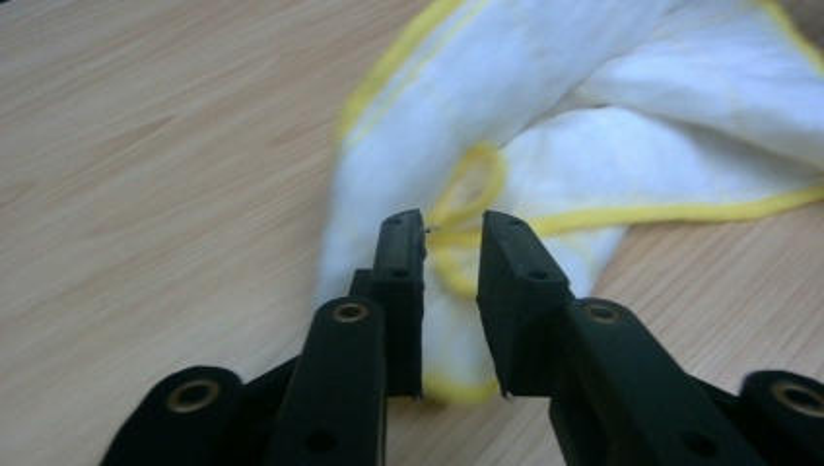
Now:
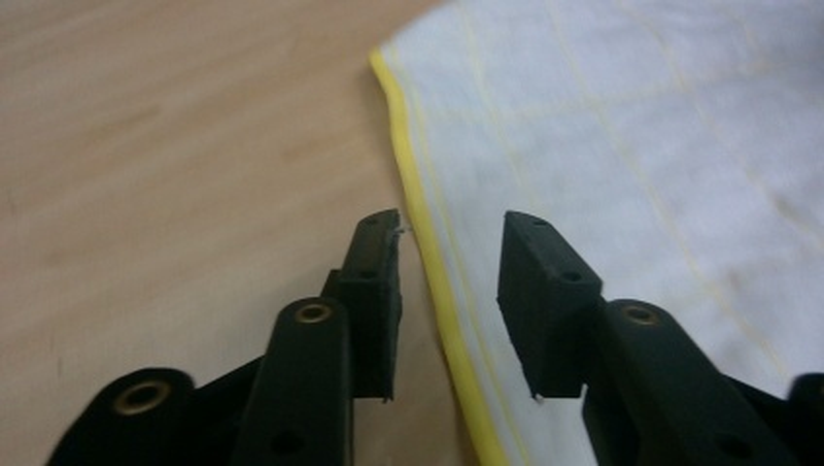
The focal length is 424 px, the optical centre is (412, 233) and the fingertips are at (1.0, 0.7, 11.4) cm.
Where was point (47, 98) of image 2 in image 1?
[87, 114]
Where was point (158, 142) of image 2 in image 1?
[172, 142]
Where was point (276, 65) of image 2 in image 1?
[265, 75]
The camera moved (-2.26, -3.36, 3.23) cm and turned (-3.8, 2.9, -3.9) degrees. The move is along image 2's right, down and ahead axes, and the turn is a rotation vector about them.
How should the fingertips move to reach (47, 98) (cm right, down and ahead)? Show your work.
Same point in image 1: (87, 114)
Lens distortion: small
Without the rotation = (87, 114) rotated by (3.8, -2.9, 3.9) degrees = (54, 53)
Shift in y = 53 - 98 = -45 px
Pixels from centre = 53 - 233 = -180 px
Depth = (focal length * move down - pixels from centre * move ahead) / shift = (424 * (-3.36) - (-180) * 3.23) / (-45) = (-1424.64 - (-581.4)) / (-45) = -843.24 / (-45) = 18.7 cm
Right of the camera ≈ -16.3 cm
Down from the camera ≈ -6.0 cm
From the fingertips = (right, down, depth) - fingertips = (-16.3, -6.0, 18.7) - (1.0, 0.7, 11.4) = (-17.3, -6.7, 7.3) cm
Is that point where the fingertips would close? no
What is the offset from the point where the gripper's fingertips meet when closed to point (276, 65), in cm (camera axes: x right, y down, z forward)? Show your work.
Same point in image 1: (265, 75)
Lens distortion: small
Without the rotation = (265, 75) rotated by (3.8, -2.9, 3.9) degrees = (249, 28)
Shift in y = 28 - 65 = -37 px
Pixels from centre = 28 - 233 = -205 px
Depth = (focal length * move down - pixels from centre * move ahead) / shift = (424 * (-3.36) - (-205) * 3.23) / (-37) = (-1424.64 - (-662.15)) / (-37) = -762.49 / (-37) = 20.6 cm
Right of the camera = (x - centre x) * depth / focal length = (276 - 412) * 20.6 / 424 = -6.6 cm
Down from the camera = (y - centre y) * depth / focal length = (65 - 233) * 20.6 / 424 = -8.2 cm
From the fingertips = (right, down, depth) - fingertips = (-6.6, -8.2, 20.6) - (1.0, 0.7, 11.4) = (-7.6, -8.9, 9.2) cm
Is that point where the fingertips would close? no
